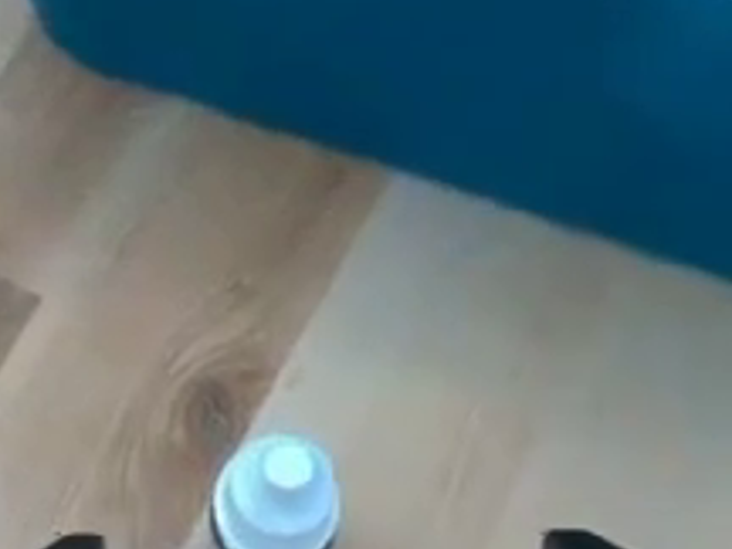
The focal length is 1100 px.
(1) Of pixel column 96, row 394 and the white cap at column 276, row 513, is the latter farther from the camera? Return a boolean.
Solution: false
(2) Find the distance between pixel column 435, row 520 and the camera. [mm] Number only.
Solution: 187
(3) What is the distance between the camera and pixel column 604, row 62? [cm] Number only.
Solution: 17.2
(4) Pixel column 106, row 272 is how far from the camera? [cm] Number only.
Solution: 20.0
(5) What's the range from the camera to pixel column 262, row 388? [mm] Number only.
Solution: 194
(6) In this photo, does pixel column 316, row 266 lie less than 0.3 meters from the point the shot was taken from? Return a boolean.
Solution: true
